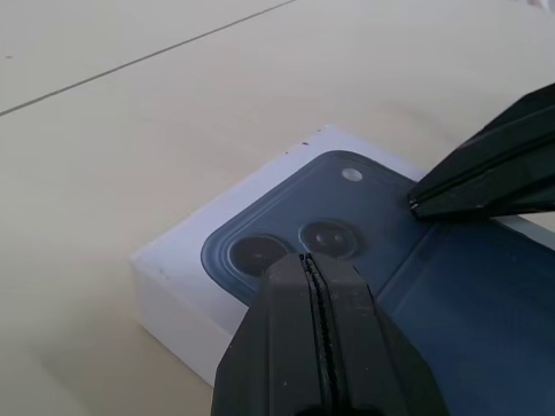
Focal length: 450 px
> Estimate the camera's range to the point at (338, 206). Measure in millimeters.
about 138 millimeters
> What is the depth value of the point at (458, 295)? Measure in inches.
about 4.6 inches
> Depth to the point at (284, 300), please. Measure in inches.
about 2.9 inches
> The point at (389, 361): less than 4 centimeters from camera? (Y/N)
N
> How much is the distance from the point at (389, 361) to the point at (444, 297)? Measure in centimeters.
about 6.0 centimeters
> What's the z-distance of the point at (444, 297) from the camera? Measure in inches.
about 4.6 inches
